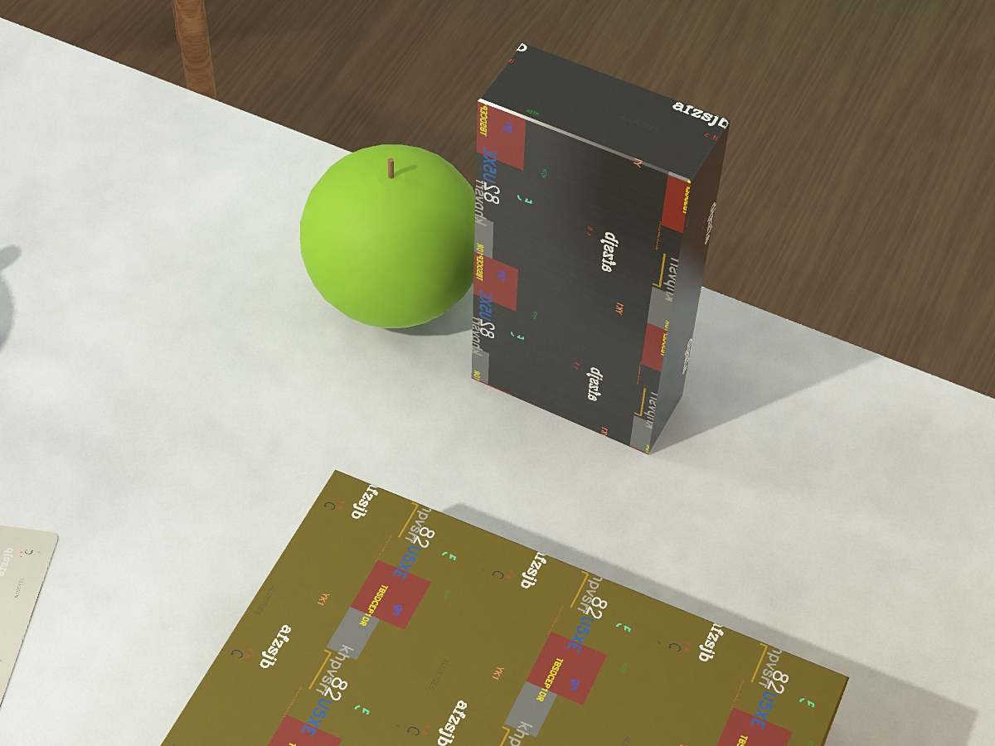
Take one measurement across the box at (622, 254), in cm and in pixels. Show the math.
True span ~ 9.3 cm
Edge pixels: (475, 229), (704, 269)
Apparent span = sqrt((704 - 475)**2 + (269 - 229)**2) = 232 px
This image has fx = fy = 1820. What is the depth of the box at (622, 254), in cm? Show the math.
Depth = focal length * true span / apparent span = 1820 * 9.3 / 232 = 73.0 cm
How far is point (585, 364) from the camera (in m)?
0.761
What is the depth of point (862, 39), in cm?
228.7
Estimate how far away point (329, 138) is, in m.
2.157
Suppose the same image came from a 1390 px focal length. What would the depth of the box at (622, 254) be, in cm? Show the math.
Depth = focal length * true span / apparent span = 1390 * 9.3 / 232 = 55.7 cm
